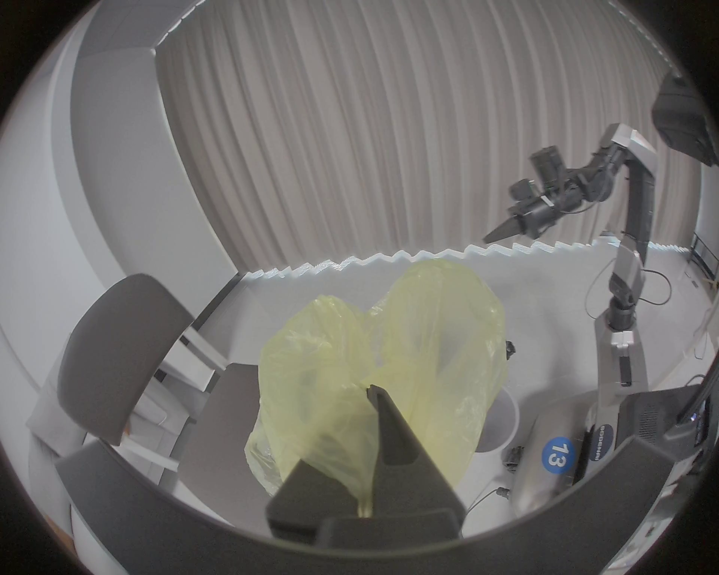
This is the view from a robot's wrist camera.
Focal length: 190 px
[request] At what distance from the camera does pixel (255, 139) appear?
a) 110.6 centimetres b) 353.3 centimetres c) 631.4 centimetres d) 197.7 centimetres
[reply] a
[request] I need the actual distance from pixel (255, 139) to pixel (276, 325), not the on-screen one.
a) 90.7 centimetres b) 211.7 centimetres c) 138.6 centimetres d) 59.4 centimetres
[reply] c
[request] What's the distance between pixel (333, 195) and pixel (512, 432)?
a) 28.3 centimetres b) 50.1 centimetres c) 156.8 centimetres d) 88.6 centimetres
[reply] c
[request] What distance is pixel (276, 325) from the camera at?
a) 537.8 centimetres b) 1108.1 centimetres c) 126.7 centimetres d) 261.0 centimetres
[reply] c
